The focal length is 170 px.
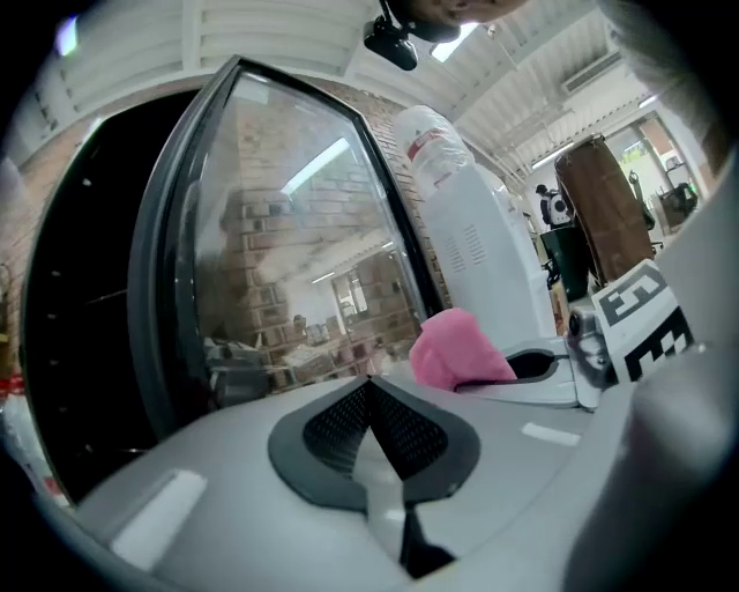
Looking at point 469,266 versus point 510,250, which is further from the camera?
point 469,266

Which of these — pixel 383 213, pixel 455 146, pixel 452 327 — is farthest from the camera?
pixel 455 146

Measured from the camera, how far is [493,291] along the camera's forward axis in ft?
1.55

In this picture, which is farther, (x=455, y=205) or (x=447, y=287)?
(x=447, y=287)

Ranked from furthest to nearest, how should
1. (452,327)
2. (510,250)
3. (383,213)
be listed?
(510,250), (383,213), (452,327)

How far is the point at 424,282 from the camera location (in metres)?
0.31

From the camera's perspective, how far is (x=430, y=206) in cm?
58.8

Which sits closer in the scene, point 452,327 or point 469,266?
point 452,327

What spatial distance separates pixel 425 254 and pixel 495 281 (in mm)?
318

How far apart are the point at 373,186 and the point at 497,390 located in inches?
15.20

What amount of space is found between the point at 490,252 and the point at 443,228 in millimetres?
182

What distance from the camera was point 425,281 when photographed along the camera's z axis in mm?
306

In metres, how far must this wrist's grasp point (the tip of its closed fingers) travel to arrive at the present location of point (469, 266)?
0.54

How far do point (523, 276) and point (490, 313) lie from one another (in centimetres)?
15.7

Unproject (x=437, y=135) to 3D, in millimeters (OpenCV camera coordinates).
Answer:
(260, -604, 513)

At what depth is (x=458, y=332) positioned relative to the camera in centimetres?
14.0

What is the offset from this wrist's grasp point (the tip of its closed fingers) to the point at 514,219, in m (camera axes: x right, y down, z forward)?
(0.431, -0.275, 0.306)

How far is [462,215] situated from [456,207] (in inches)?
1.38

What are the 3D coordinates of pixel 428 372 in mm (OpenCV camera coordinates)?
(58, 79, 157)

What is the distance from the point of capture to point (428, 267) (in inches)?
12.06

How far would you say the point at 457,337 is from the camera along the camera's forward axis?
139 mm

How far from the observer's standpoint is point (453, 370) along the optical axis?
13.9 centimetres

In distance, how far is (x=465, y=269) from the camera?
53.5 cm

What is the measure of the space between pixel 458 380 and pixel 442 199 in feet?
1.95

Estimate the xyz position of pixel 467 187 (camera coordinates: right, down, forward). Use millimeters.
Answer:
(304, -326, 455)
